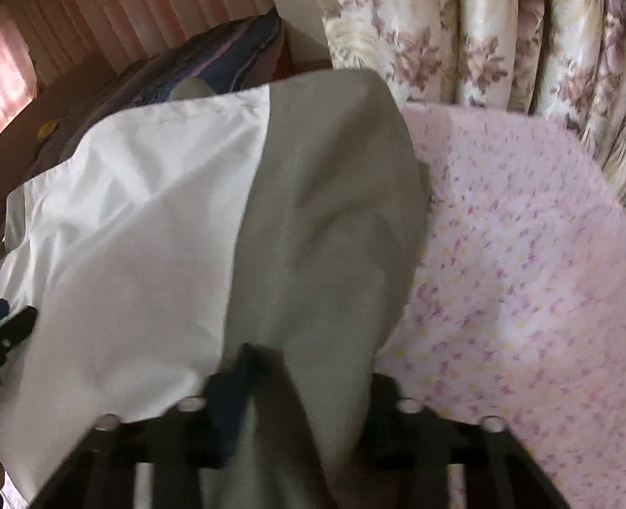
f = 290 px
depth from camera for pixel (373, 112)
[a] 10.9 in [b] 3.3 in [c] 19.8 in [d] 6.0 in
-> [d]
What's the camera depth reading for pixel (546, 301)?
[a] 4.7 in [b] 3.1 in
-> [a]
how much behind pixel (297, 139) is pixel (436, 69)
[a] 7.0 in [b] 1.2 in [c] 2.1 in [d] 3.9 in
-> [c]
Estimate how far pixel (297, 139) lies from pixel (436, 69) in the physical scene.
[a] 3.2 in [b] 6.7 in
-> [b]
